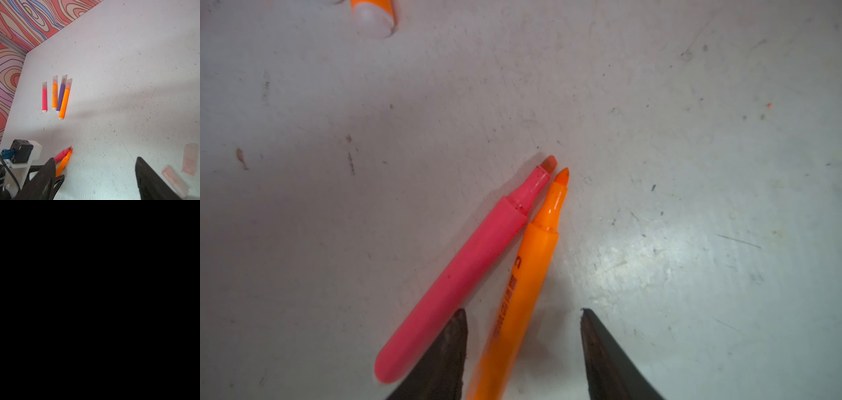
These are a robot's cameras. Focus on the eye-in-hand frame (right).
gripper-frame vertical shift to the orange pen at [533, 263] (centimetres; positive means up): 2.1
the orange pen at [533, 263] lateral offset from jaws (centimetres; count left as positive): -0.5
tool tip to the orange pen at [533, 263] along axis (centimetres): 1.2
